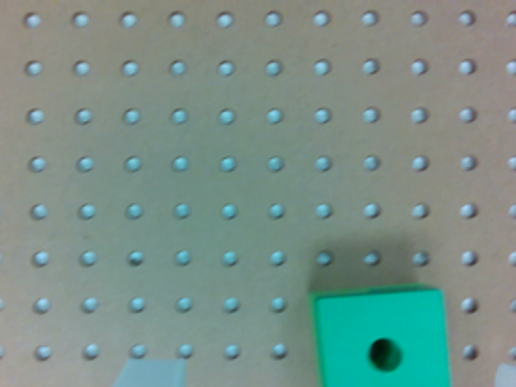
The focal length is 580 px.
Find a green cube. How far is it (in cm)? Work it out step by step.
Position in the image: (382, 336)
Opposite edges: (318, 357), (447, 346)
Apparent size = sqrt((447 - 318)**2 + (357 - 346)**2) = 129 px
Actual size ~ 7.8 cm
Distance = focal length * actual size / apparent size = 580 * 7.8 / 129 = 35.1 cm
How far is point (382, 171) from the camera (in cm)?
39.2
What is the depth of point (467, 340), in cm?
39.6
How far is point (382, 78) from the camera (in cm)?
39.1
